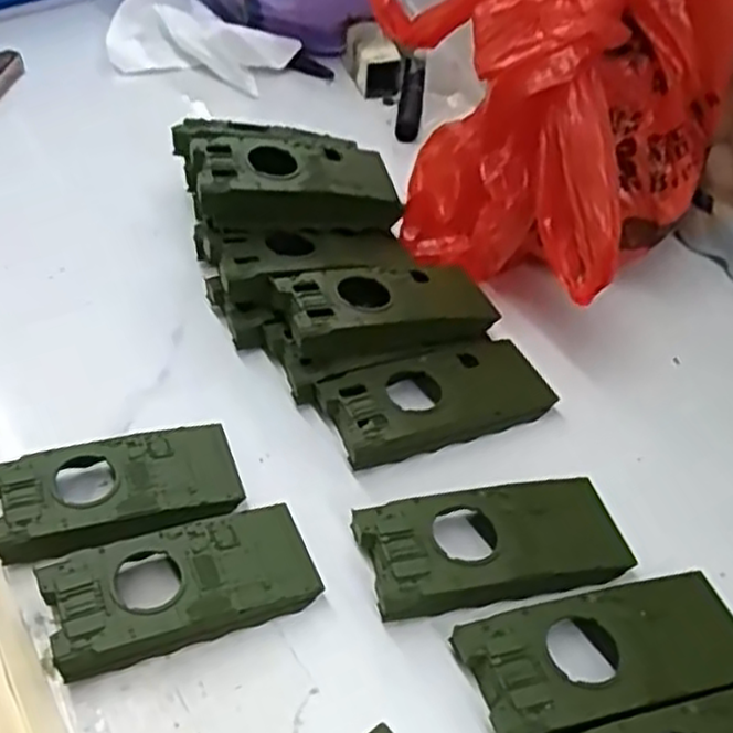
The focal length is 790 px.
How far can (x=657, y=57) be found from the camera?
1.307 ft

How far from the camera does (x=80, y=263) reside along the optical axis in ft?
1.526

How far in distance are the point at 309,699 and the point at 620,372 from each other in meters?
0.232

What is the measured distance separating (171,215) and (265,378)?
5.75 inches

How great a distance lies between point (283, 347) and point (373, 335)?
4.7cm

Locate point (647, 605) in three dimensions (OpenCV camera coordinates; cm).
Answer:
(10.4, 9.1, 30.5)

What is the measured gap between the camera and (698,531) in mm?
348

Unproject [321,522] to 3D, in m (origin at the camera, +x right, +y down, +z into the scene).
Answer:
(-0.020, 0.068, 0.340)

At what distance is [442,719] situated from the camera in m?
0.280

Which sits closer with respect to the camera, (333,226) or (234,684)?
(234,684)

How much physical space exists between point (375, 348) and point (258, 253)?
3.15 inches

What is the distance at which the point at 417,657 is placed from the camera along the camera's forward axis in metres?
0.297

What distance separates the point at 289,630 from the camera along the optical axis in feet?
0.985

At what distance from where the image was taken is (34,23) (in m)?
0.677

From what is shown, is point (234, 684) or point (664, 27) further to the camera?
point (664, 27)

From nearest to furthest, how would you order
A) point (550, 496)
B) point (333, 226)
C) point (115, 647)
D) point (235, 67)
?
point (115, 647), point (550, 496), point (333, 226), point (235, 67)

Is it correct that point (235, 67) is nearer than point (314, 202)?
No

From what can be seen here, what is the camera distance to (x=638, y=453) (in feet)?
1.248

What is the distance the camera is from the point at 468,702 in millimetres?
286

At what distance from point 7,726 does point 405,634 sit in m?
0.154

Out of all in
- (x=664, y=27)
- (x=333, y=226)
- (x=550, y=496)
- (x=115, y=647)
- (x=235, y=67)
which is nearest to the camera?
(x=115, y=647)

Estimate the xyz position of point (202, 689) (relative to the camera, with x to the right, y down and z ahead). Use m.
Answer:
(-0.061, 0.122, 0.282)

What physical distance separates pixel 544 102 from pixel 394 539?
205mm
